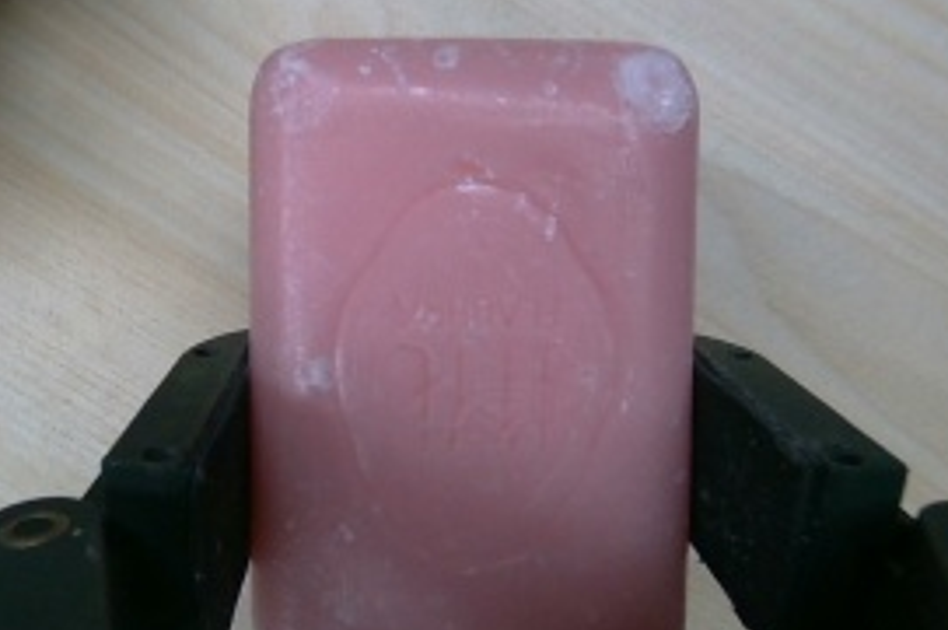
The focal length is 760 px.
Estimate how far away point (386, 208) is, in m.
0.084
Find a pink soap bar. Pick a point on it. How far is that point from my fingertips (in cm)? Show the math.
Where the fingertips would meet: pixel (457, 383), depth ≈ 11.2 cm
Pink soap bar: pixel (474, 176), depth ≈ 8.4 cm
Ahead = object depth − fingertip depth = 8.4 − 11.2 = -2.8 cm
Right of the fingertips ≈ 0.0 cm
Down from the fingertips ≈ -2.4 cm
Total distance = √(ahead² + right² + down²) = √((-2.8)² + 0.0² + (-2.4)²) = 3.7 cm
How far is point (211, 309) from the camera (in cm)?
15.8
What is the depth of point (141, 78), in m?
0.157
